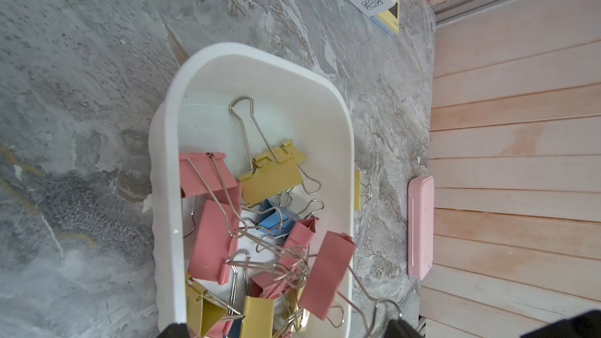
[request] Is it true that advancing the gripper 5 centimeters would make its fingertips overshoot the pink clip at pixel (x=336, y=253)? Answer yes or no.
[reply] No
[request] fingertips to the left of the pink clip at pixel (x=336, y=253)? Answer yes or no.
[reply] Yes
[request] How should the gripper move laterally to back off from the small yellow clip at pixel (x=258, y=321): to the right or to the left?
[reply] Right
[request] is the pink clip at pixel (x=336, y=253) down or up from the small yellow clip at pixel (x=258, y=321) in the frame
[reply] Up
